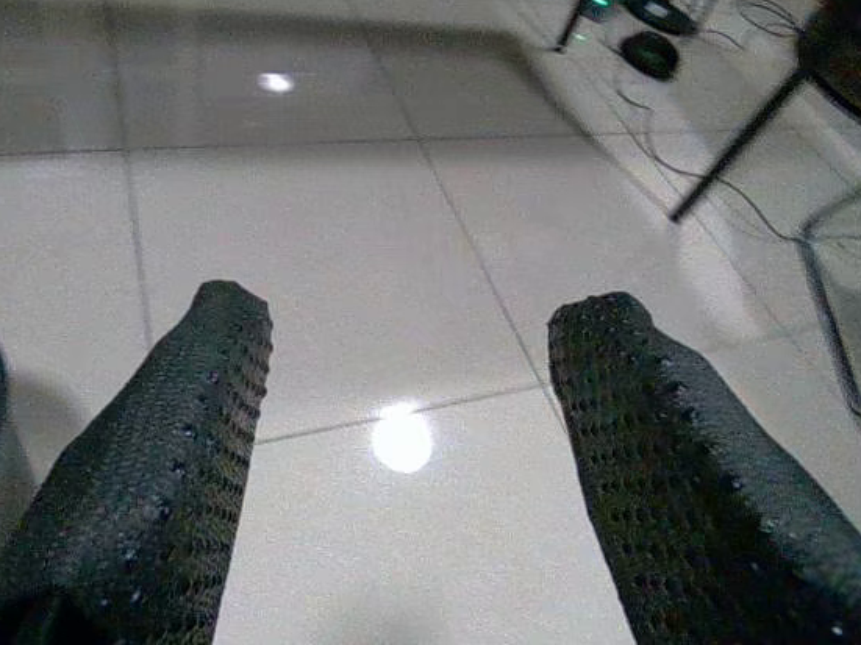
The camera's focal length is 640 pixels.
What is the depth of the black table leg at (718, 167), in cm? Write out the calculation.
True size ≈ 32.9 cm
Edge pixels: (672, 221), (804, 68)
Size in pixels = √((804 - 672)² + (221 - 68)²) = 202 px
Distance from the camera = focal length × true size / size in pixels = 640 × 32.9 / 202 = 104.2 cm
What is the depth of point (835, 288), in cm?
116.6
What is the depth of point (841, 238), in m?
1.265
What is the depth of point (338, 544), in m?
0.725
